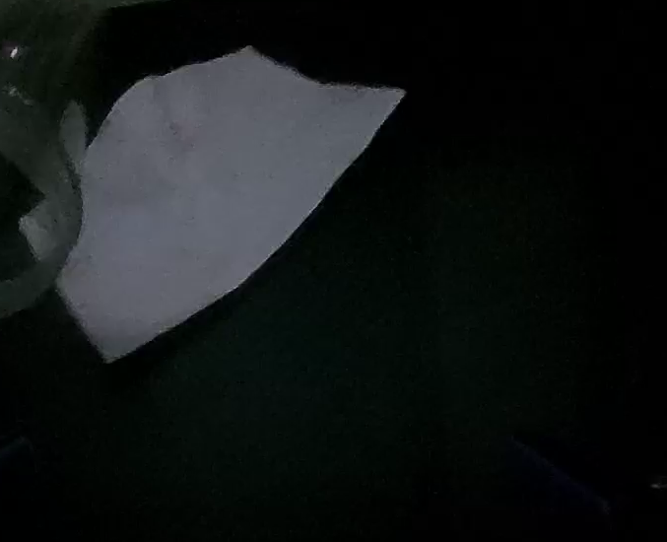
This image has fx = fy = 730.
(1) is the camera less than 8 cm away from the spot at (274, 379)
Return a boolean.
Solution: False
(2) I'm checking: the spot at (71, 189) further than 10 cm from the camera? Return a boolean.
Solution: True
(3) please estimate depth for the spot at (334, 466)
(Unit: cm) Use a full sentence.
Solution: Looking through the camera, the spot at (334, 466) is about 19.1 cm away.
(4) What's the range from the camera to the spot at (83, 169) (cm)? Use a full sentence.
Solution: Along the camera's viewing axis, the spot at (83, 169) is 24.3 cm out.
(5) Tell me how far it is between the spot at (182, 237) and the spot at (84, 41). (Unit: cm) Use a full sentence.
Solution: The distance of the spot at (182, 237) from the spot at (84, 41) is about 7.8 cm.
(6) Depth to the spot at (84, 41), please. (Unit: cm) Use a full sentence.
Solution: The range from the camera to the spot at (84, 41) is 23.7 cm.
